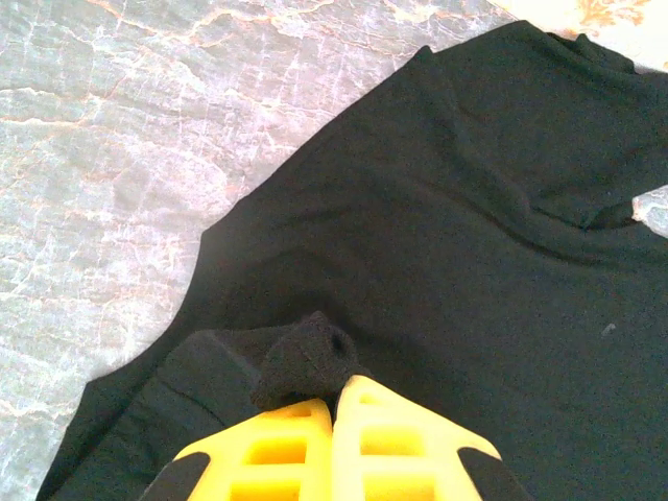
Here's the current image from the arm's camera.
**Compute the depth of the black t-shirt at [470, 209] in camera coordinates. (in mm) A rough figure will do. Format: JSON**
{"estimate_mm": 304}

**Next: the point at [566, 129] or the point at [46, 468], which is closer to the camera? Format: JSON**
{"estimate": "point at [46, 468]"}

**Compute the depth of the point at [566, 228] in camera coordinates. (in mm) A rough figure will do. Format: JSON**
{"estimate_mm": 310}

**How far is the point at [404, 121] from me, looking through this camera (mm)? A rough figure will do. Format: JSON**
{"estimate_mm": 306}

